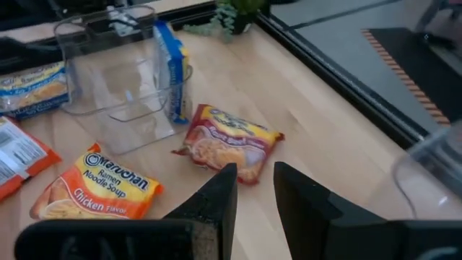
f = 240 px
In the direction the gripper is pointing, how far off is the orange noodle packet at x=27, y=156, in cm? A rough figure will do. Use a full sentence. Looking down the gripper's axis, the fingertips are behind the orange noodle packet at x=27, y=156 by 19 cm.
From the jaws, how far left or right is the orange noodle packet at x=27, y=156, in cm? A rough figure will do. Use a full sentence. To be in line with the orange noodle packet at x=27, y=156, the fingertips should slide 30 cm to the left.
